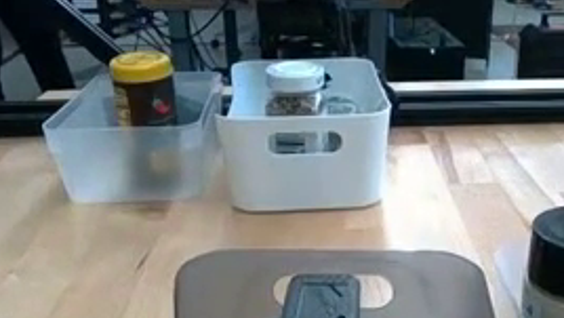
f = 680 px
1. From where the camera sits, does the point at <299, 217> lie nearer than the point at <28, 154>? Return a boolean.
true
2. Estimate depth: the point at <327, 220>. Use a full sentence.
The distance from the camera to the point at <327, 220> is 54.0cm.
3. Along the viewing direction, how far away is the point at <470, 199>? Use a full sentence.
The point at <470, 199> is at a depth of 56.4cm.
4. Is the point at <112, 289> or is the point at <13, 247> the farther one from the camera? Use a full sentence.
Depth comparison of the point at <112, 289> and the point at <13, 247>: the farther is the point at <13, 247>.
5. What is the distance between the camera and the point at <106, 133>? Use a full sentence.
The depth at the point at <106, 133> is 57.3cm.
